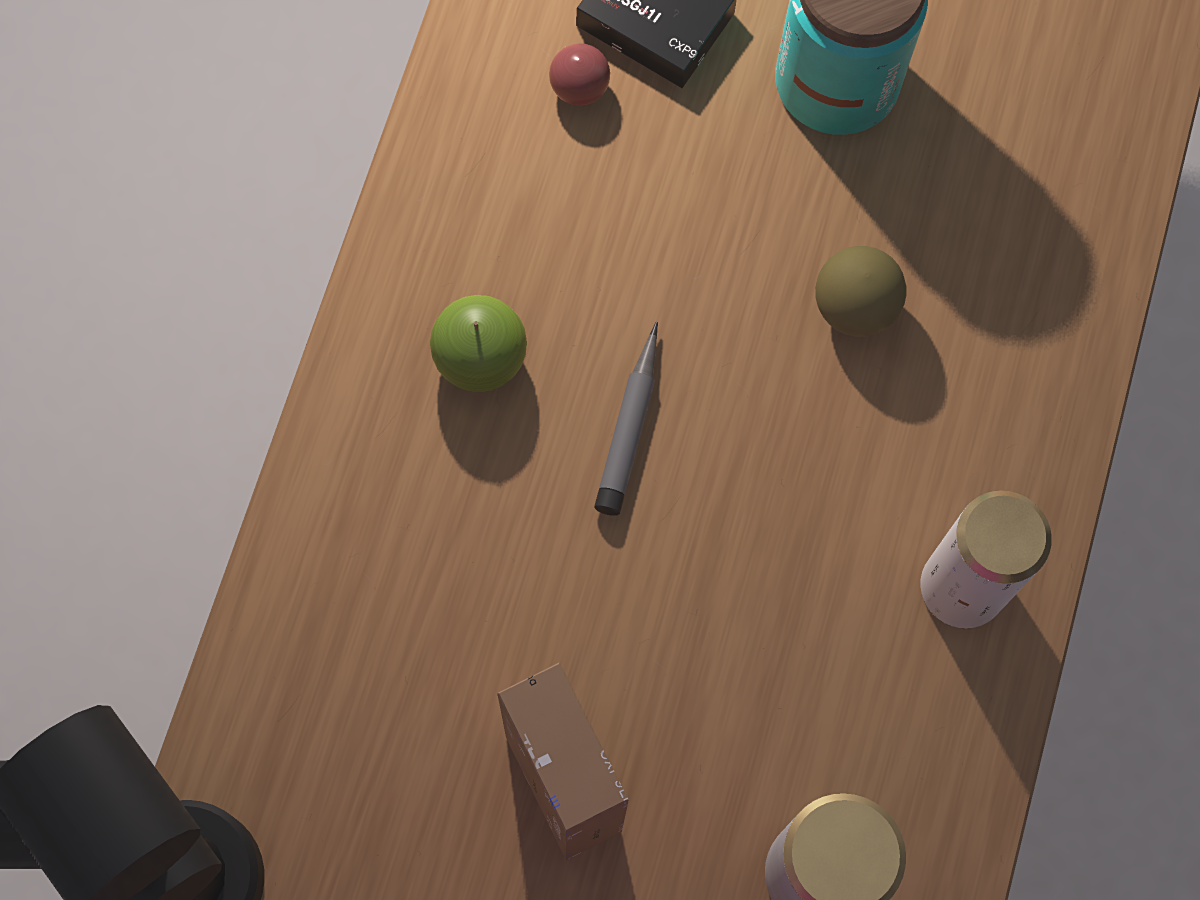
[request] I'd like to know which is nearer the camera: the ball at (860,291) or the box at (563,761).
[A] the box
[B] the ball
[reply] [A] the box
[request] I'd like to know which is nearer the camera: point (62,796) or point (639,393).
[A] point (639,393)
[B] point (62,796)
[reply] [B] point (62,796)
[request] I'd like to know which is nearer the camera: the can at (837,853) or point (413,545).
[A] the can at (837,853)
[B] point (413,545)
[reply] [A] the can at (837,853)
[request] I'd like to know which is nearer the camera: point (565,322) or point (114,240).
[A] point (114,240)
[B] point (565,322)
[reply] [B] point (565,322)
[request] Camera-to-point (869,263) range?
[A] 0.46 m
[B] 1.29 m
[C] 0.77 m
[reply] [B] 1.29 m
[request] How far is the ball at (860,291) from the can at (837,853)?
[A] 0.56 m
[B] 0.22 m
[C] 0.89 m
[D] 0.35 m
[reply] [D] 0.35 m
